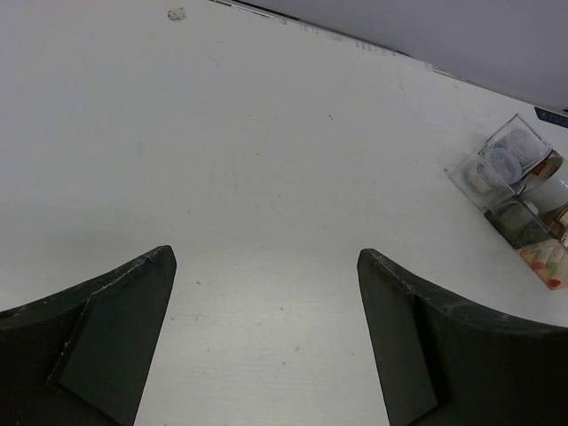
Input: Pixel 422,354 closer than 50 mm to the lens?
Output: No
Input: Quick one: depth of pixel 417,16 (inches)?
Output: Its depth is about 23.3 in.
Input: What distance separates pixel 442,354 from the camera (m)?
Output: Approximately 0.074 m.
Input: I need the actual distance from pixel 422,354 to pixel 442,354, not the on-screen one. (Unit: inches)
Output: Straight line: 0.4 in.
